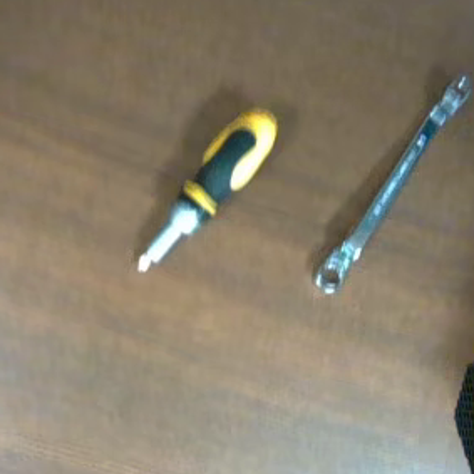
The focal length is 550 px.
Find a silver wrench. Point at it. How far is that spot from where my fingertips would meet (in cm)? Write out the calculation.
Where the fingertips would meet: at (199, 392), depth ≈ 9.5 cm
Silver wrench: at (332, 272), depth ≈ 35.0 cm
Ahead = object depth − fingertip depth = 35.0 − 9.5 = 25.5 cm
Right of the fingertips ≈ 8.3 cm
Down from the fingertips ≈ 1.3 cm
Total distance = √(ahead² + right² + down²) = √(25.5² + 8.3² + 1.3²) = 26.8 cm
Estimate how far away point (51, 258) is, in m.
0.336
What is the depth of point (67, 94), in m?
0.346
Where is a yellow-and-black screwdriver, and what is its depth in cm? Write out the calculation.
Location: (235, 154)
Edge pixels: (141, 272), (269, 112)
Size in the image = √((269 − 141)² + (272 − 112)²) = 205 px
Actual size ≈ 12.4 cm
Distance = focal length × actual size ÷ size in the image = 550 × 12.4 ÷ 205 = 33.3 cm
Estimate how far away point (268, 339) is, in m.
0.344
